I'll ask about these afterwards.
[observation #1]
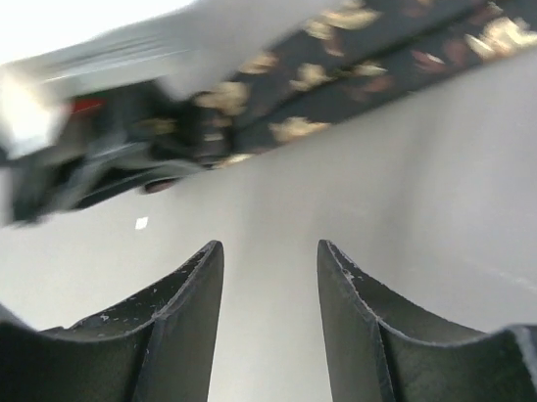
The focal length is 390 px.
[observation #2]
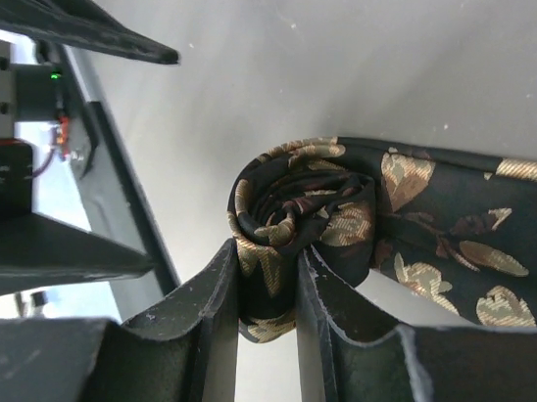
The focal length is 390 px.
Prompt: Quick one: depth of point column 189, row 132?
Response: 10.2 inches.

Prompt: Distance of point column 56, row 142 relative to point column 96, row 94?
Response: 4.8 inches.

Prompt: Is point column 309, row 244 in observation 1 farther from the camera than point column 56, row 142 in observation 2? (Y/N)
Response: N.

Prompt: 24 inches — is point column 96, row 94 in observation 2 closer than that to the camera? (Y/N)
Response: Y.

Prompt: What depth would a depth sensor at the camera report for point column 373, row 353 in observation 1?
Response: 2.5 inches.

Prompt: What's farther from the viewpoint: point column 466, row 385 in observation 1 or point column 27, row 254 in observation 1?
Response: Point column 27, row 254 in observation 1.

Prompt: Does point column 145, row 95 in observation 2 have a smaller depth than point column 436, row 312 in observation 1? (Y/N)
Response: N.

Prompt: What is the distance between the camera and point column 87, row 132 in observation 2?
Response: 15.2 inches.

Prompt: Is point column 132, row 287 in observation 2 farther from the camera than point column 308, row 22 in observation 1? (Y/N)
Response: Y.

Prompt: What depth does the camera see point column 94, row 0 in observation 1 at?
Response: 2.9 inches.

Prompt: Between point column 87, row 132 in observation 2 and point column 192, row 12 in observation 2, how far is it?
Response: 8.2 inches.

